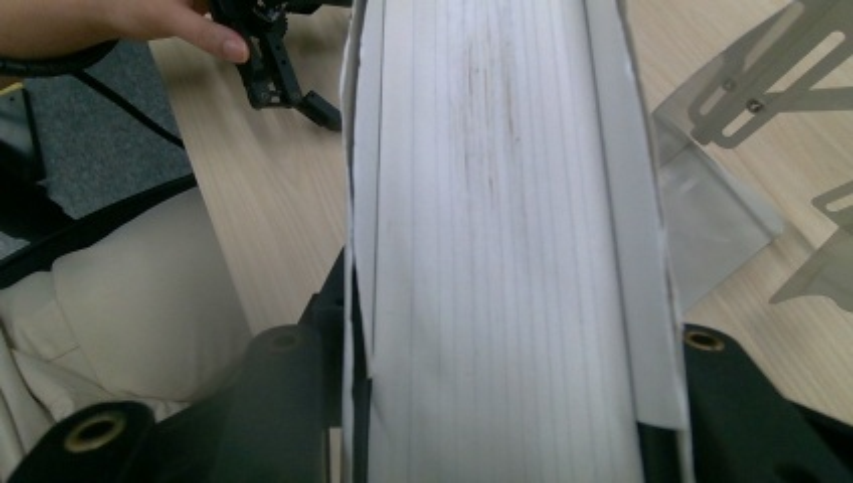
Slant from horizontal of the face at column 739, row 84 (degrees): 87
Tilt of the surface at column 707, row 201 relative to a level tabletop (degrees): 3
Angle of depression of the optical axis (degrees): 72
